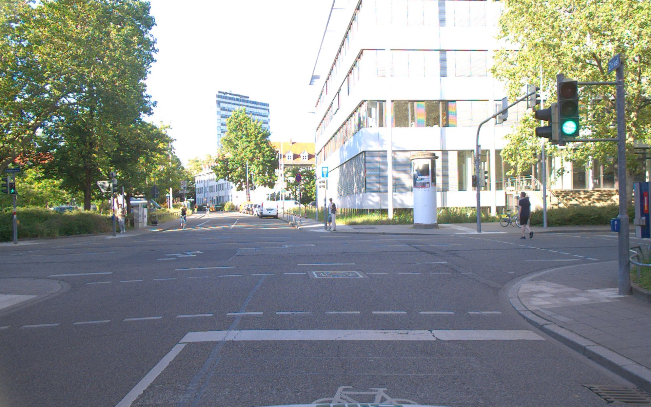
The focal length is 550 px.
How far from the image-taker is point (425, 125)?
141ft

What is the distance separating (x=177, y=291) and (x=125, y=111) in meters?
23.4

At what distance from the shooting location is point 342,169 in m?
55.8

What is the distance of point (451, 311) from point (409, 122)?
4065cm

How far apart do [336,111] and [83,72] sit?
34.5m

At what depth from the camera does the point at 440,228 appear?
30.3 meters

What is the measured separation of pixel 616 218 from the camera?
8.60 meters

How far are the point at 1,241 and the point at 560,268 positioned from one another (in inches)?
1054

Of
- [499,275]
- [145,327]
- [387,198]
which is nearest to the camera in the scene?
[145,327]

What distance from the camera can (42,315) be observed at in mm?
8525

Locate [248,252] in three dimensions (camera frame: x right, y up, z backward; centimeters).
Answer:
(-259, -157, -1720)

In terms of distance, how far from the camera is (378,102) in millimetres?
47221

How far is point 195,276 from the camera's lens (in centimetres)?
1190

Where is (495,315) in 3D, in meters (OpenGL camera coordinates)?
(2.32, -1.55, -7.73)

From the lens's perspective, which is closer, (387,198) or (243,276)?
(243,276)

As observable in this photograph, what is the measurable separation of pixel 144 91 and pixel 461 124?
2363cm

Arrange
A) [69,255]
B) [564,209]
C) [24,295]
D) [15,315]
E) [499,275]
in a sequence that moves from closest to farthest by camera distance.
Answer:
[15,315] < [24,295] < [499,275] < [69,255] < [564,209]

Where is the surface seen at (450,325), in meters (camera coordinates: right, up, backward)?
(1.55, -1.56, -7.13)

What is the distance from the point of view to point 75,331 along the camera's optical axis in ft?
23.6

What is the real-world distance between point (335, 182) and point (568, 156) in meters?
33.3

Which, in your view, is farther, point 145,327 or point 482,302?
point 482,302

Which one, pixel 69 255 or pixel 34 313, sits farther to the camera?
pixel 69 255

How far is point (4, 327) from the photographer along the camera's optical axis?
7700 millimetres
